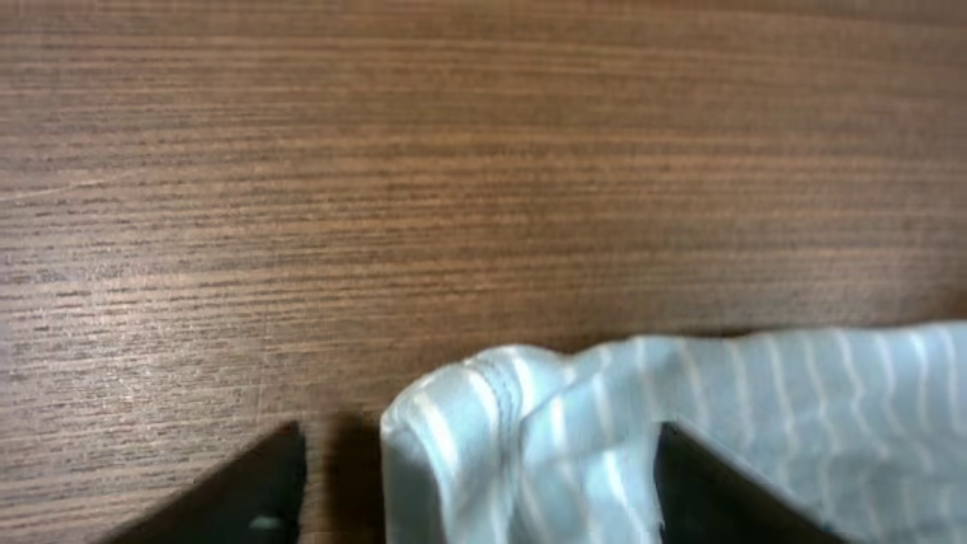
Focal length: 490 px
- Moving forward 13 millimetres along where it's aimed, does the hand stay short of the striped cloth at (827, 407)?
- Yep.
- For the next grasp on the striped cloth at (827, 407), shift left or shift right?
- Right.
